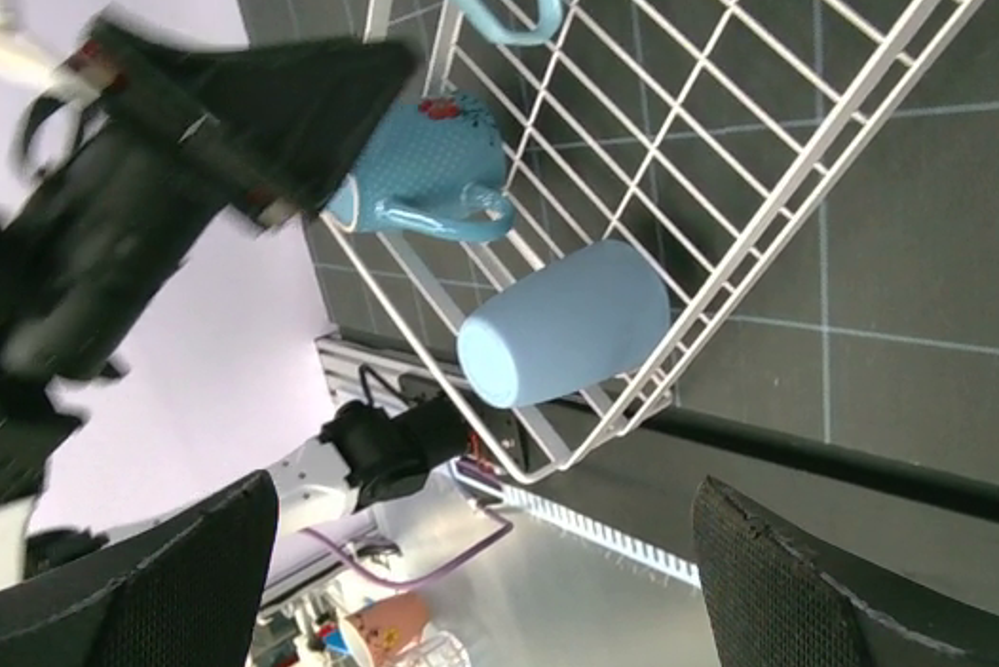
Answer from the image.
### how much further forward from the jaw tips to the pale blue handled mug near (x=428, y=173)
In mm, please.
~312 mm

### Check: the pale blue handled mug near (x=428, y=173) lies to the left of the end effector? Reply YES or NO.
YES

